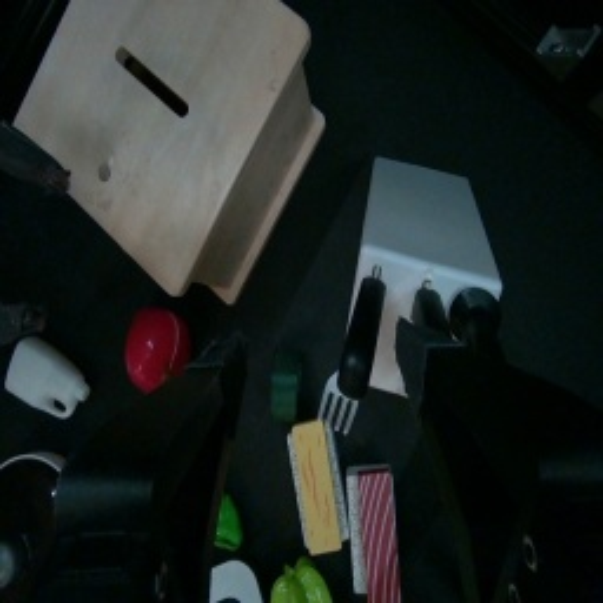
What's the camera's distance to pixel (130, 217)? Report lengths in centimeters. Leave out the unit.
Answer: 22.7
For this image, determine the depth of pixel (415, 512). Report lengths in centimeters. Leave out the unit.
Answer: 29.6
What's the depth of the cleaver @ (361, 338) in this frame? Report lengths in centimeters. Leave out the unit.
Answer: 14.1
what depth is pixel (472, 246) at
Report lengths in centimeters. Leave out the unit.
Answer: 19.8
